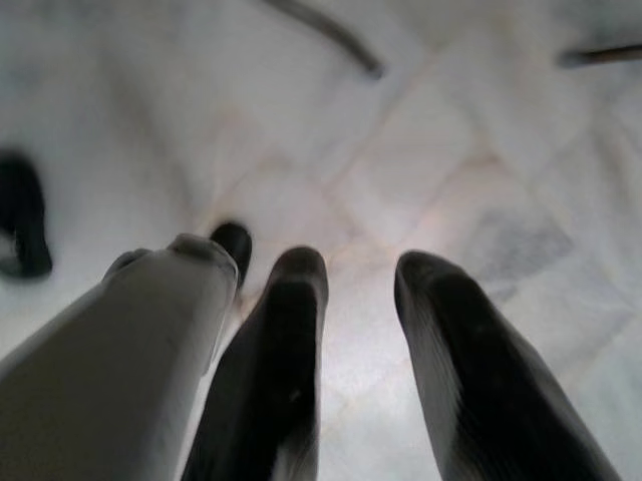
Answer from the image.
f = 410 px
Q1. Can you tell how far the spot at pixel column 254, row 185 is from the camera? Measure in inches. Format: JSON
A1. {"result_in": 25.3}

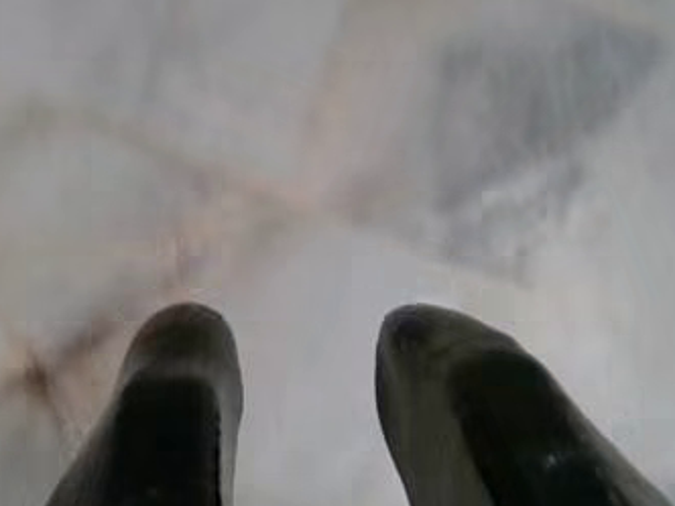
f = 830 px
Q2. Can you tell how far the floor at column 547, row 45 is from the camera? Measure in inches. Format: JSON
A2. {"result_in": 29.7}

